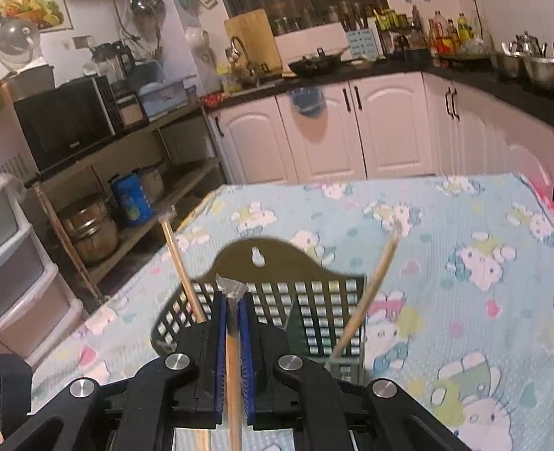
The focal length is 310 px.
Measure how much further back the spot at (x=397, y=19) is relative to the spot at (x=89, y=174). Around 0.27 meters, I think.
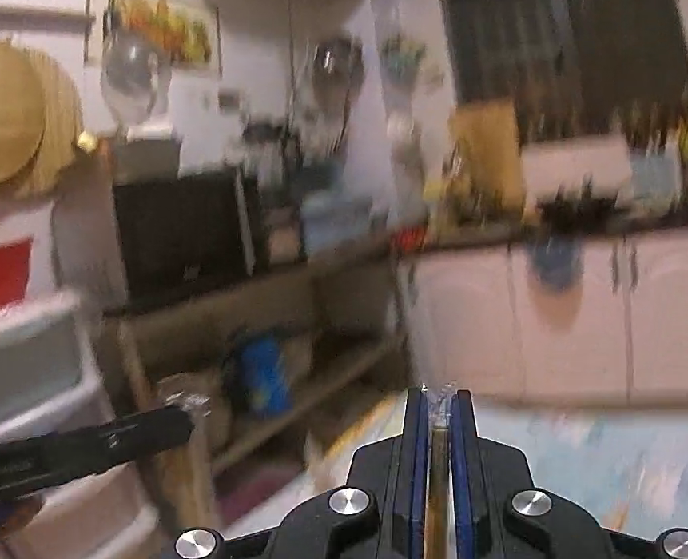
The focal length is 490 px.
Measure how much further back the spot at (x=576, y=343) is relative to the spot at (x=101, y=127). Around 0.32 meters, I think.
